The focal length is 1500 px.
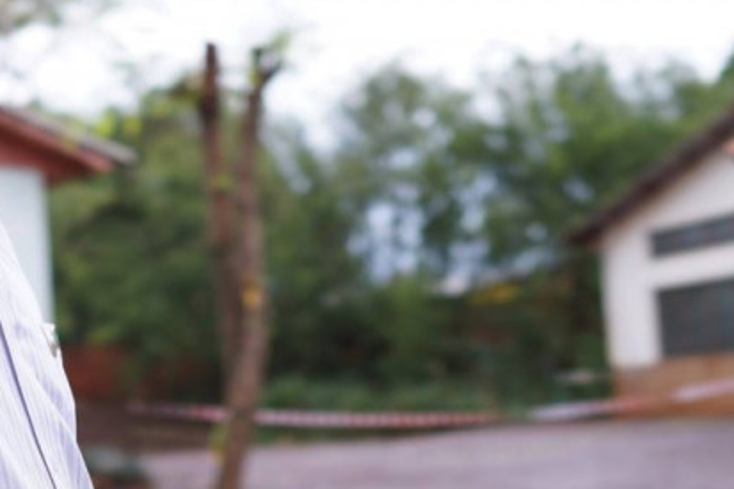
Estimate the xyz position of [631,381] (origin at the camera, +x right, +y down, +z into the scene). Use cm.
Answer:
(446, 231, 2532)

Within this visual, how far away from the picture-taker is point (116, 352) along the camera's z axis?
28973 millimetres

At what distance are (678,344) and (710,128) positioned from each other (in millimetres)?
3859

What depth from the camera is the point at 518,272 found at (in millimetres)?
29378

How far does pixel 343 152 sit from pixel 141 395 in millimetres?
6321

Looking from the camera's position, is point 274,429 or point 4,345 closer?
point 4,345

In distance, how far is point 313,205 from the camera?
96.5 ft

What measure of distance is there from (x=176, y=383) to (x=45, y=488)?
92.6ft

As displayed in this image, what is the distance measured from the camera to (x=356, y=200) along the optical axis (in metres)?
29.8

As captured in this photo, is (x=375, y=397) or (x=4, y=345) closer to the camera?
(x=4, y=345)

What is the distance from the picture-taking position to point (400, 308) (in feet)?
93.3

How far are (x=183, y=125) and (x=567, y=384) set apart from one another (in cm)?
985

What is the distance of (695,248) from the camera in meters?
23.5

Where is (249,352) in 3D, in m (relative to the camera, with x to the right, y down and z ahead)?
(-0.84, 0.77, 10.71)

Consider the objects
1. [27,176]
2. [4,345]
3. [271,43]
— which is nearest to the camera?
[4,345]

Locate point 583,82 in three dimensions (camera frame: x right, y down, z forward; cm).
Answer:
(431, -322, 3004)

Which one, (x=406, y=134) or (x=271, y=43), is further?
(x=406, y=134)

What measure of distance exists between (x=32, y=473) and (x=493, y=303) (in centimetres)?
2743

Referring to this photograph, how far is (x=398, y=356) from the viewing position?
2845 cm

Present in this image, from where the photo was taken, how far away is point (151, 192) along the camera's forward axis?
29065 mm

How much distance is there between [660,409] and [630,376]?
1.34 meters

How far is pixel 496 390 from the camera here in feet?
90.0

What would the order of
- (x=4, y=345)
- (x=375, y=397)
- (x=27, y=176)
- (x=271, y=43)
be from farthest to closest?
(x=375, y=397) → (x=27, y=176) → (x=271, y=43) → (x=4, y=345)
